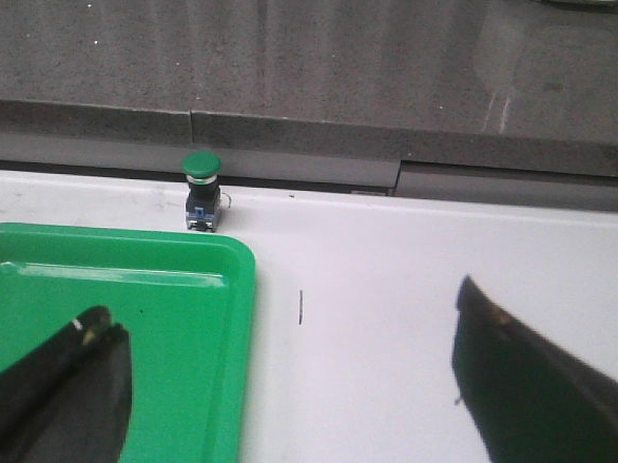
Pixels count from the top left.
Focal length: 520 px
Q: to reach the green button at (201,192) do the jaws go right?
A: No.
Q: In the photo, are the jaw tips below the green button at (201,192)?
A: Yes.
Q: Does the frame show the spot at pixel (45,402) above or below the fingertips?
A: Below.
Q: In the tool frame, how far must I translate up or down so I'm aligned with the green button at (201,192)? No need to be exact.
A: 100 mm down.
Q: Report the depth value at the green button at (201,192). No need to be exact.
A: 500 mm.
